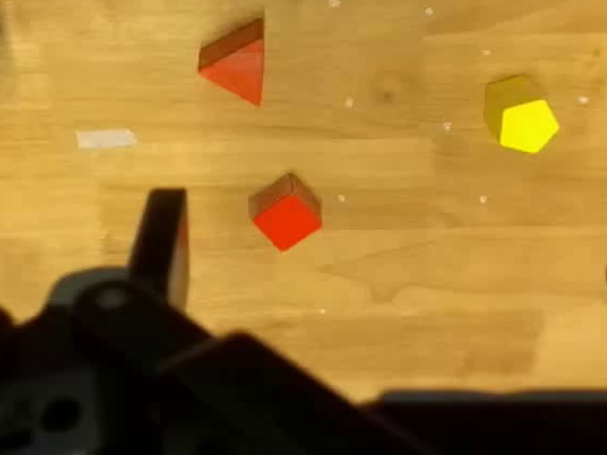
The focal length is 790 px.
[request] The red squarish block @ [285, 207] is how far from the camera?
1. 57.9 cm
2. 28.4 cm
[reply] 1
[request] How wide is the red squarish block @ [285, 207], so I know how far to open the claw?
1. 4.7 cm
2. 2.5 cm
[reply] 1
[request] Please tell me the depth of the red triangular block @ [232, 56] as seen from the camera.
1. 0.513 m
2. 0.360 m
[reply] 1
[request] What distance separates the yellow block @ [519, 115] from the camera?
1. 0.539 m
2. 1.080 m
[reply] 1
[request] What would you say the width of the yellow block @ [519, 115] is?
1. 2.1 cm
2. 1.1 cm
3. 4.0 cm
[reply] 3
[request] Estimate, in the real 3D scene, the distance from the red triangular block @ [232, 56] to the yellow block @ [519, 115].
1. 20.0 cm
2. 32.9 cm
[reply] 1
